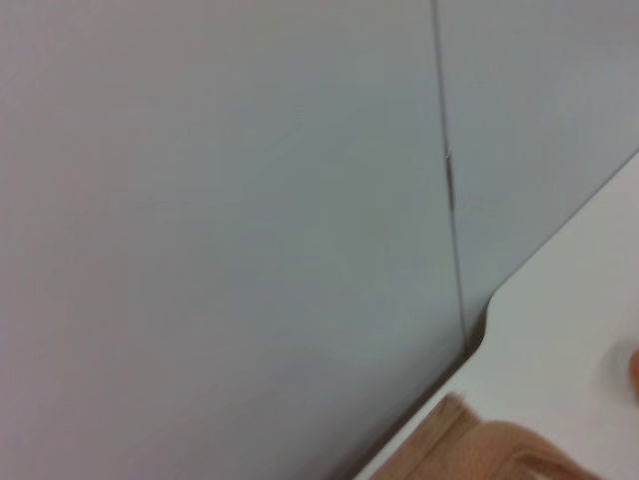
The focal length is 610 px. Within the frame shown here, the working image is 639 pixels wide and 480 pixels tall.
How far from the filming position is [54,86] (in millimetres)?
212

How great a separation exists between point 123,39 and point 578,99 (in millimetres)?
355

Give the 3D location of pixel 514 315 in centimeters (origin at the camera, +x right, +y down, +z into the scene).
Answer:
(15.2, 5.5, 46.2)

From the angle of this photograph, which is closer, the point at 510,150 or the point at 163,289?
the point at 163,289

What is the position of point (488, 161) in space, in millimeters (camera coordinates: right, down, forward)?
(118, -54, 409)

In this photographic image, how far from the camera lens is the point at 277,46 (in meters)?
0.27

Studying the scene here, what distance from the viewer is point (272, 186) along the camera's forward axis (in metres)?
0.29

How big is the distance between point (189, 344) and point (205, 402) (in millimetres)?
44

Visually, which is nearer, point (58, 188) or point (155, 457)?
point (58, 188)

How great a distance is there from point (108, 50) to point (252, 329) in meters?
0.16

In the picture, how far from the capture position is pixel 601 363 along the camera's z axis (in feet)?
1.37

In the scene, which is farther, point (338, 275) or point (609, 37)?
point (609, 37)

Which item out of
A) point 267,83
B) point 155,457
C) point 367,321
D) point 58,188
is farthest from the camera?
point 367,321

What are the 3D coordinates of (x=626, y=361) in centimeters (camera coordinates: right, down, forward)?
(21.1, 8.0, 41.3)

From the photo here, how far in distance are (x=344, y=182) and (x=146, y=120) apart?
0.399 ft

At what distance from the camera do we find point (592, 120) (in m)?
0.48

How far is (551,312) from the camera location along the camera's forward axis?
457 millimetres

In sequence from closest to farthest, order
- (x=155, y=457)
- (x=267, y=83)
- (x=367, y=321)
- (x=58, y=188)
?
(x=58, y=188)
(x=267, y=83)
(x=155, y=457)
(x=367, y=321)

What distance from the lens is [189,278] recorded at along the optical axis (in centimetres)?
28.5

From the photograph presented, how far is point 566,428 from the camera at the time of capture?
387mm

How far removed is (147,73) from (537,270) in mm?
365

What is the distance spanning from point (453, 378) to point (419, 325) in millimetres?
43

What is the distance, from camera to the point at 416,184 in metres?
0.37
